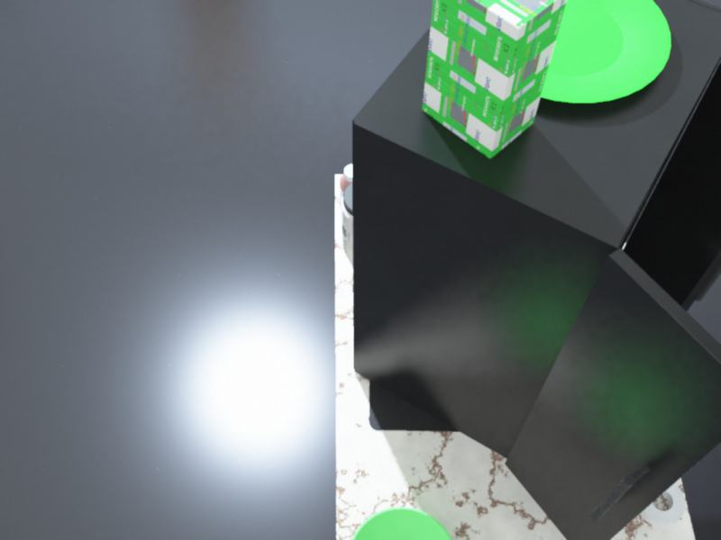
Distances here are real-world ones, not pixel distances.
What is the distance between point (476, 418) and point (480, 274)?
37.2cm

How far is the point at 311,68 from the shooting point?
9.138 ft

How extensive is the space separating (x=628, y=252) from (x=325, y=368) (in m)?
1.103

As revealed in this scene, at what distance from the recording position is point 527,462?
114.2 cm

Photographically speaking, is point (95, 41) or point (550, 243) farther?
point (95, 41)

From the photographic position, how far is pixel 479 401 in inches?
44.60

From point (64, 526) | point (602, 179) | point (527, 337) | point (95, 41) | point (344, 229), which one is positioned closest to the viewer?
point (602, 179)

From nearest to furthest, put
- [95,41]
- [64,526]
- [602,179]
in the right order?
[602,179]
[64,526]
[95,41]

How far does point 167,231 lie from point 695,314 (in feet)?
5.120

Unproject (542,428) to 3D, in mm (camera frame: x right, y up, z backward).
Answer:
(235, -206, -1041)

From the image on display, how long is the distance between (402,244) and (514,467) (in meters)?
0.461

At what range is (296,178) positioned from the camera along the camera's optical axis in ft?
8.306

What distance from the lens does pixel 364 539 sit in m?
1.146

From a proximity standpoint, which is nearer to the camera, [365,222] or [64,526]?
[365,222]

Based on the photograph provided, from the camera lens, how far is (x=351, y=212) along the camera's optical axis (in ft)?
4.289

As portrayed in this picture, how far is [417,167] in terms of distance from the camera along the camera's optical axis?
799mm

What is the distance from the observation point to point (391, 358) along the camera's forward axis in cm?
118.7

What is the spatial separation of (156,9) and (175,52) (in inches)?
9.56

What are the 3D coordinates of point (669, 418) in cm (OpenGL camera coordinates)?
(29.8, -14.3, -77.4)

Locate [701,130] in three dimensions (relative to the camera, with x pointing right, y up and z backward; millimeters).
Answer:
(423, 173, -996)

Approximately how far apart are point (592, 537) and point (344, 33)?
219.7 centimetres

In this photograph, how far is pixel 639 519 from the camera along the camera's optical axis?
46.76 inches
